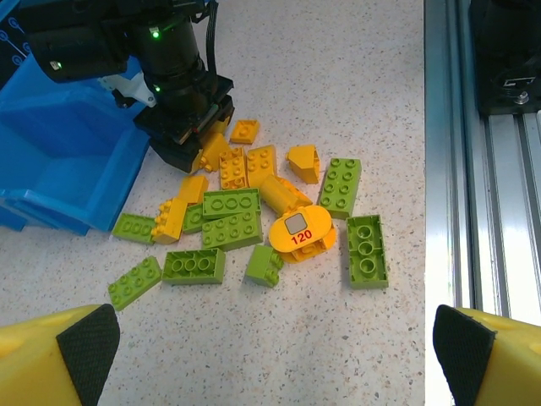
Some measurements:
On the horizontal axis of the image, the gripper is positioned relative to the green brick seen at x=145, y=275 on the right.
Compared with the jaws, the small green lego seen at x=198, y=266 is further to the left in the image.
